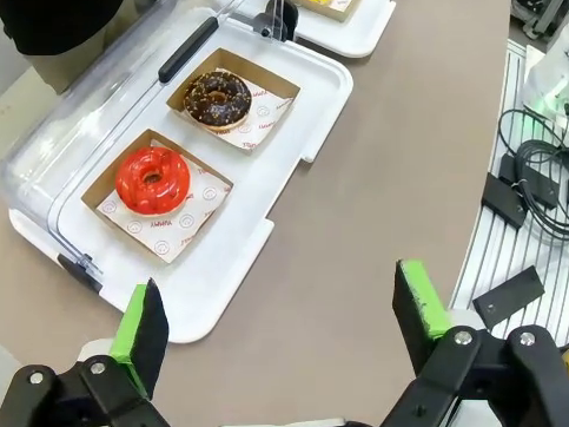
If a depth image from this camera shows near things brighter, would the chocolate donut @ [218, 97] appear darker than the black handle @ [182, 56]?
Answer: Yes.
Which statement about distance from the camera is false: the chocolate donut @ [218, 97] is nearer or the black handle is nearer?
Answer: The chocolate donut is nearer.
